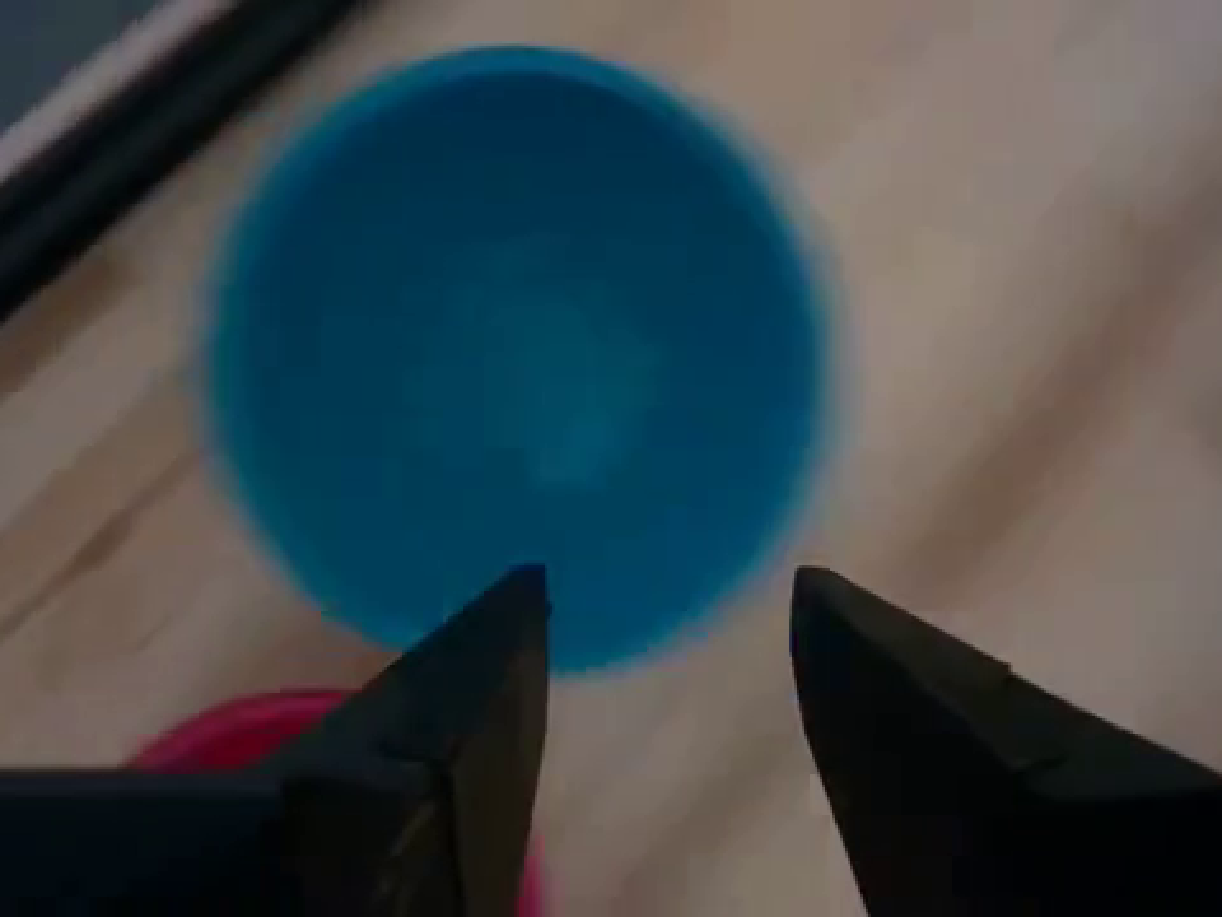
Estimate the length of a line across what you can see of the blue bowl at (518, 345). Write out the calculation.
Physical span ≈ 14.7 cm
Opposite edges: (210, 323), (822, 391)
Span in the image = √((822 - 210)² + (391 - 323)²) = 616 px
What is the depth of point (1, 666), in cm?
23.2
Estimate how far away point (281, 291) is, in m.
0.198
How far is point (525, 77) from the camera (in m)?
0.202
